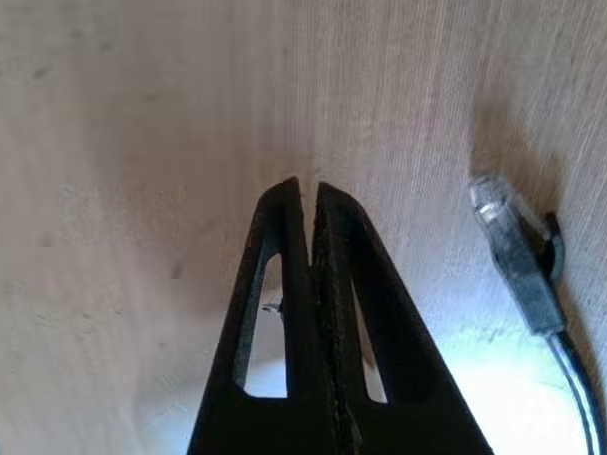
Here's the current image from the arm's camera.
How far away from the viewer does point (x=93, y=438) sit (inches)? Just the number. 10.3
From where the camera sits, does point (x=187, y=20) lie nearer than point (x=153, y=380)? Yep
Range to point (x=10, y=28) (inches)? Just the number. 5.7
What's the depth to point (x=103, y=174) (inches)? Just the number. 6.6
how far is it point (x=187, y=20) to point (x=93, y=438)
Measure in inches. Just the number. 7.5
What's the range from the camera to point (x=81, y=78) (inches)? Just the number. 5.9
